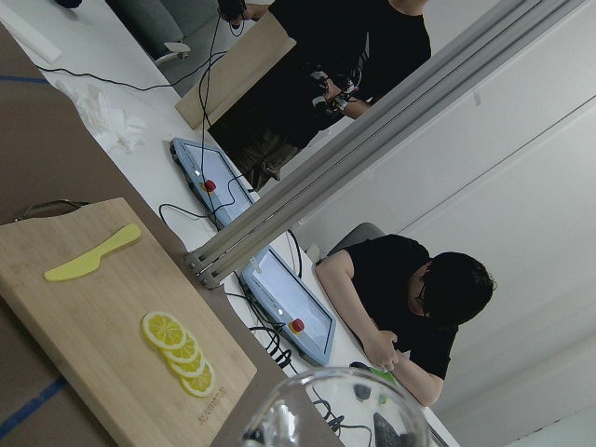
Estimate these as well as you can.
measured depth of the spot at pixel (349, 295): 51.0 in
the spot at pixel (457, 243) depth from viewpoint: 98.3 in
further back: the spot at pixel (10, 58) or the spot at pixel (358, 40): The spot at pixel (358, 40)
the spot at pixel (519, 21) observed depth: 20.0 in
est. distance the spot at pixel (349, 295) to the spot at pixel (358, 40): 28.3 in
the spot at pixel (384, 213) camera distance: 100.7 in
Euclidean distance the spot at pixel (140, 300) to the spot at pixel (457, 243): 88.7 in
the spot at pixel (140, 300) depth value: 21.3 in
